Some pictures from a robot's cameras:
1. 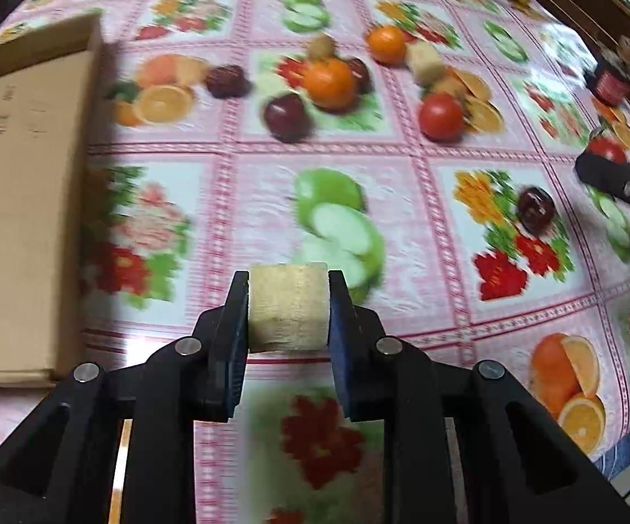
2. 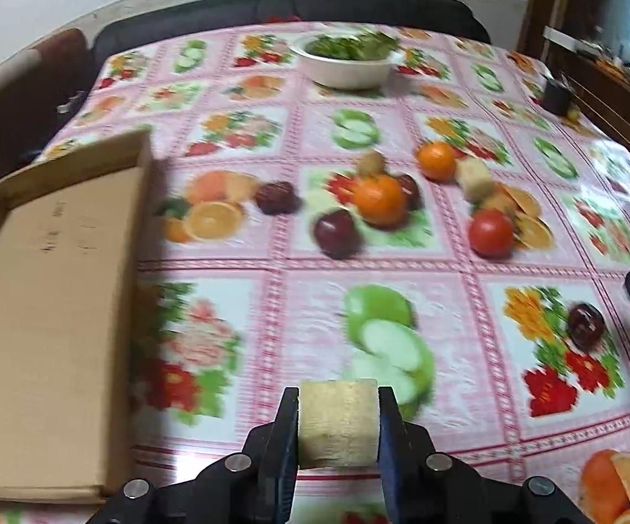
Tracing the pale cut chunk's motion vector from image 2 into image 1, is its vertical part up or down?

up

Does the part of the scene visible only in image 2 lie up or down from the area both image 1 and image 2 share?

up

